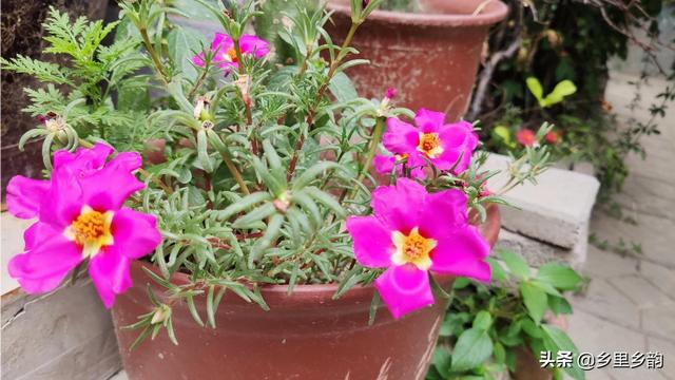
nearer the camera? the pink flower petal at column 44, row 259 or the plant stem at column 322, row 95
the pink flower petal
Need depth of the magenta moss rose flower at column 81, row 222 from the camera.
around 34.5 cm
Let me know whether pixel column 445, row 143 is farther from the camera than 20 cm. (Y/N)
Y
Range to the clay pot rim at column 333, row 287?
around 41.6 cm
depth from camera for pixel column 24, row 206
around 37.4 cm
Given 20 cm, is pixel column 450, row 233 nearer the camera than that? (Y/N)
N
